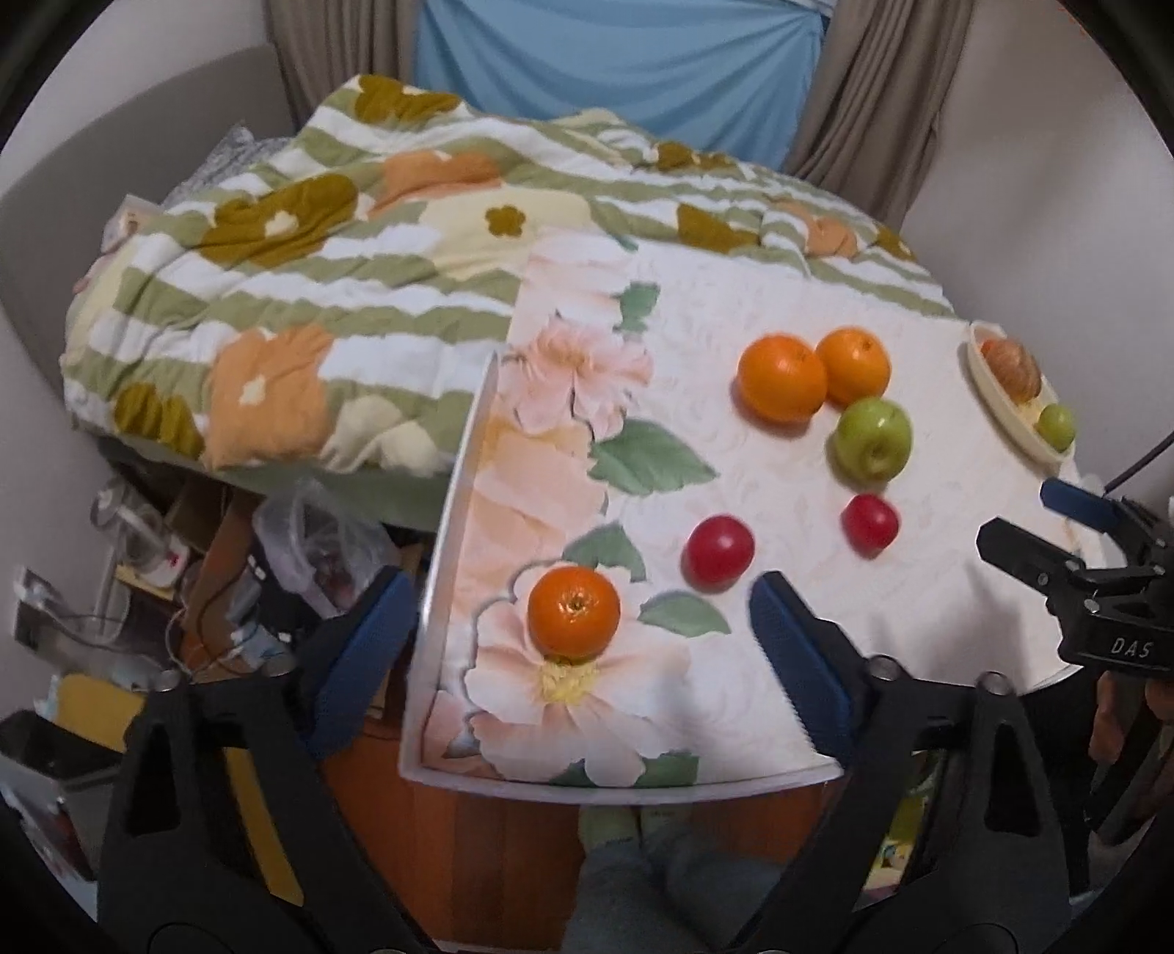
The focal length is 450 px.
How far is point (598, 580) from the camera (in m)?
0.17
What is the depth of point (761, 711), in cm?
16.8
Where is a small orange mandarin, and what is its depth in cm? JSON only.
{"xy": [572, 614], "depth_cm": 16.1}
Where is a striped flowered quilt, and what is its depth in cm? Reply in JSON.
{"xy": [323, 306], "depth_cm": 55.1}
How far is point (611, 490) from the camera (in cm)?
22.6
